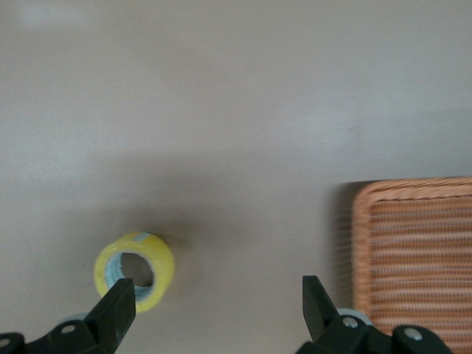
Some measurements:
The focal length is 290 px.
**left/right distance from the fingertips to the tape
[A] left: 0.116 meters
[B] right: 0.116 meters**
A

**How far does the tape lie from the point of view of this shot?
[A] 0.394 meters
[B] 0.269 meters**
A

